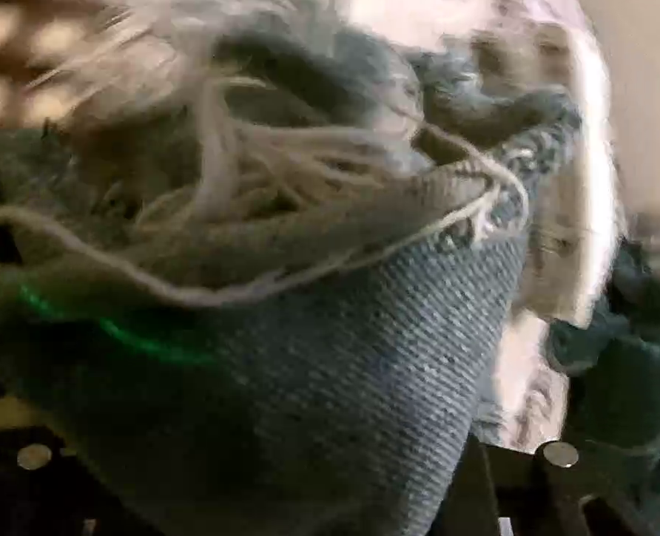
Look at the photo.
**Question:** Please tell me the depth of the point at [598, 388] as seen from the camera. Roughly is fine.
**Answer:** 68 cm

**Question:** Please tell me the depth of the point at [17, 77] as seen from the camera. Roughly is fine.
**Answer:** 12 cm

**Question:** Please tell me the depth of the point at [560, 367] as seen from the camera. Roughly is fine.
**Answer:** 67 cm

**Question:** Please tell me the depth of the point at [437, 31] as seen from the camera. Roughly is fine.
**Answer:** 35 cm

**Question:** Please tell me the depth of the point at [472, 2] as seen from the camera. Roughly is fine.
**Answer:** 41 cm

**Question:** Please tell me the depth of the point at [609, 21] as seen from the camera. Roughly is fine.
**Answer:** 135 cm

